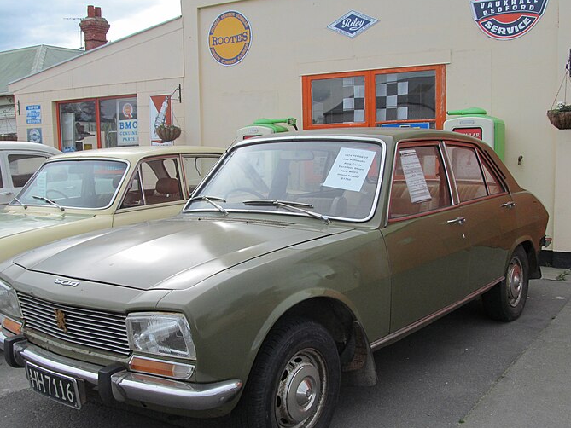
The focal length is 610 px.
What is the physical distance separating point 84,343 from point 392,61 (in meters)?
6.44

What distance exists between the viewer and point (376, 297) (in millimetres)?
3445

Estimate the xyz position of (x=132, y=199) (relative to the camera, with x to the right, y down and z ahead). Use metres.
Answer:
(-1.44, -0.13, 5.67)

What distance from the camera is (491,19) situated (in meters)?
7.58

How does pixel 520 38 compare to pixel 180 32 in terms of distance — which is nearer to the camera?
pixel 520 38

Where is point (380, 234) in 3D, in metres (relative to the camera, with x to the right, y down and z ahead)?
(0.55, 0.12, 3.55)

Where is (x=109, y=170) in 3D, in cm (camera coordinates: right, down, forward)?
(-169, -41, 580)

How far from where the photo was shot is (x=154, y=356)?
265 cm

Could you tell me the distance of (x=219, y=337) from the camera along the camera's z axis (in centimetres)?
259

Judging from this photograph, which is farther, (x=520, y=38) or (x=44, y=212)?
(x=520, y=38)

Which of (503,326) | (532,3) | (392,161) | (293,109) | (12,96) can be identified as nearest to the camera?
(392,161)

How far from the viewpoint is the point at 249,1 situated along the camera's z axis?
30.5 ft

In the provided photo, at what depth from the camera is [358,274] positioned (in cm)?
332

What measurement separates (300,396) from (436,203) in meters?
1.82

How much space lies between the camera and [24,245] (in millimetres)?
4729

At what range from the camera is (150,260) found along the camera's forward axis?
3.06 m

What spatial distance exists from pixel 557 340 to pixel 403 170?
210 cm

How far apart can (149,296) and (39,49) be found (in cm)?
1735

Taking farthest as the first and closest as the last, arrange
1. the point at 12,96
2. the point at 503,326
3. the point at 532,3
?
the point at 12,96 → the point at 532,3 → the point at 503,326

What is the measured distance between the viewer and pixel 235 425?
2842 millimetres

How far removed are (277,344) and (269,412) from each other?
0.32 meters

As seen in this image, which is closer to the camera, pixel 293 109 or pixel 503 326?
pixel 503 326

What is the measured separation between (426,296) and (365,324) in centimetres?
69
